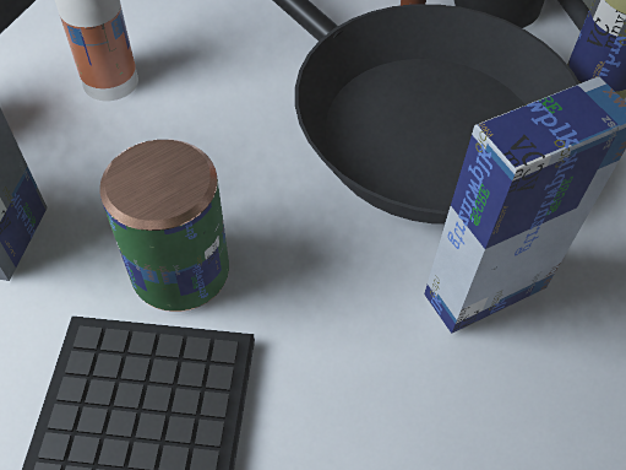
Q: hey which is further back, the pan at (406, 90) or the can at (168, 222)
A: pan
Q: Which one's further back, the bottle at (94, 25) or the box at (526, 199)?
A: bottle
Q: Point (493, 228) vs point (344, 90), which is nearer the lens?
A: point (493, 228)
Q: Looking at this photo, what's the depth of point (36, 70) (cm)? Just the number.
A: 66.0
